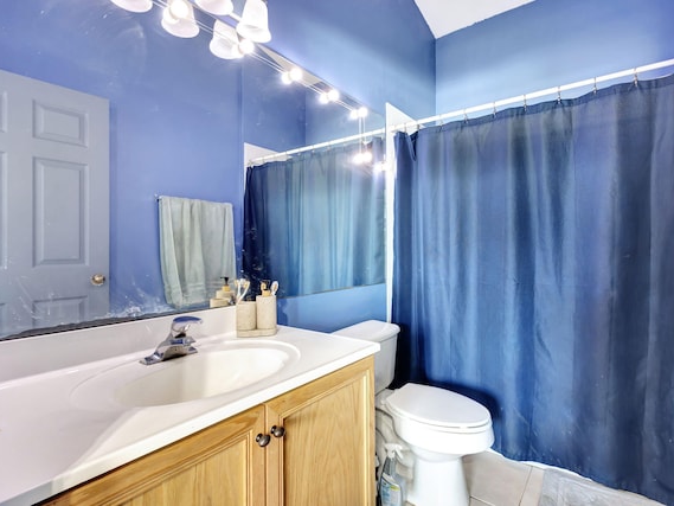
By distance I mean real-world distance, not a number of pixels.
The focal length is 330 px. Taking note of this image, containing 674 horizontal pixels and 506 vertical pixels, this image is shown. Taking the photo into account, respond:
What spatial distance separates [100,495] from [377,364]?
119cm

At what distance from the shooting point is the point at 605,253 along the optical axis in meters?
1.37

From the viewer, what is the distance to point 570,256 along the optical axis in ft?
4.74

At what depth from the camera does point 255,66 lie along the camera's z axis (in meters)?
1.28

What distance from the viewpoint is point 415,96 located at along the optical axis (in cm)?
224

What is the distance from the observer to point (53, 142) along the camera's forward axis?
82cm

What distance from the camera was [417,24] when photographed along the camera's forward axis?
225 cm

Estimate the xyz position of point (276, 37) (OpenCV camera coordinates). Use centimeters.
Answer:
(-24, -88, 134)

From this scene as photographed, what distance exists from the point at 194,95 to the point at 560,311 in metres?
1.75

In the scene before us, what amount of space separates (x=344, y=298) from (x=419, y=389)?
0.57 metres

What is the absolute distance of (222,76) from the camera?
1.18 metres

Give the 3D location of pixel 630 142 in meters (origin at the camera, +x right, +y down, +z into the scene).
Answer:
(1.26, -0.47, 1.32)

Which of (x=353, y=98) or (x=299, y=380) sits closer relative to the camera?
(x=299, y=380)

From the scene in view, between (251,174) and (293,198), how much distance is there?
24 centimetres

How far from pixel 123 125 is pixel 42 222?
33cm

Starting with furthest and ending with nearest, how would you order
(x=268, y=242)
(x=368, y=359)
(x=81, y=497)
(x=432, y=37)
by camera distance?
(x=432, y=37) → (x=268, y=242) → (x=368, y=359) → (x=81, y=497)

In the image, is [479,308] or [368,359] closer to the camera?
[368,359]

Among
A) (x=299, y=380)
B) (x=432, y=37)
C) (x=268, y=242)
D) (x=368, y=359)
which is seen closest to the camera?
(x=299, y=380)

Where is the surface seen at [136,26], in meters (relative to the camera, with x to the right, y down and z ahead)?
(-0.57, -0.65, 0.97)

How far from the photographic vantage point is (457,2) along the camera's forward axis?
2.15 meters

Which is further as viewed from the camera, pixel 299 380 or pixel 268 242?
pixel 268 242

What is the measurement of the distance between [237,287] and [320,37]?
1235 mm

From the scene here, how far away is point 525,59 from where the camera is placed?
2081mm
